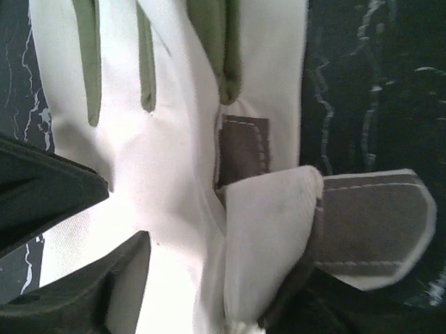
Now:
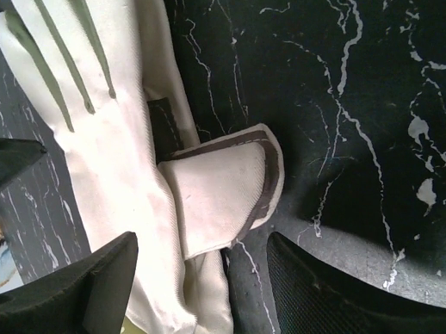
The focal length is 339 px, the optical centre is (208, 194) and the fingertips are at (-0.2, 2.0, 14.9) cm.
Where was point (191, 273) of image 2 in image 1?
out of view
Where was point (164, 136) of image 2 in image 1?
[248, 159]
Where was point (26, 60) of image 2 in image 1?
[67, 20]
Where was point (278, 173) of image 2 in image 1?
[424, 227]
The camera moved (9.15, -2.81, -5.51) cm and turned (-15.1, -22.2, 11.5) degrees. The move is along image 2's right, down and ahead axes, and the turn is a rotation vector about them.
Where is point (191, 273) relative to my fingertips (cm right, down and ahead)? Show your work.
In image 1: out of view, so can't triangulate
Depth ≈ 20.2 cm
Right of the camera = (x - centre x) * depth / focal length = (191 - 208) * 20.2 / 339 = -1.0 cm
Down from the camera = (y - centre y) * depth / focal length = (273 - 194) * 20.2 / 339 = 4.7 cm
From the fingertips = (right, down, depth) - fingertips = (-1.0, 4.7, 20.2) - (-0.2, 2.0, 14.9) = (-0.8, 2.7, 5.3) cm
Between the fingers? no
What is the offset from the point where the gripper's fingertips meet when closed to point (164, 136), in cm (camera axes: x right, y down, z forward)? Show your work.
In image 1: (248, 159)
Lens distortion: small
Corrected for the turn = (248, 159) rotated by (15.1, 22.2, -11.5) degrees = (384, 27)
Parallax in x = 384 - 164 = 220 px
Pixels from centre = 384 - 208 = 176 px
Depth = (focal length * move right - pixels from centre * move ahead) / parallax = (339 * 9.15 - 176 * (-5.51)) / 220 = (3101.85 - (-969.76)) / 220 = 4071.61 / 220 = 18.5 cm
Right of the camera = (x - centre x) * depth / focal length = (164 - 208) * 18.5 / 339 = -2.4 cm
Down from the camera = (y - centre y) * depth / focal length = (136 - 194) * 18.5 / 339 = -3.2 cm
From the fingertips = (right, down, depth) - fingertips = (-2.4, -3.2, 18.5) - (-0.2, 2.0, 14.9) = (-2.2, -5.2, 3.6) cm
Between the fingers? no
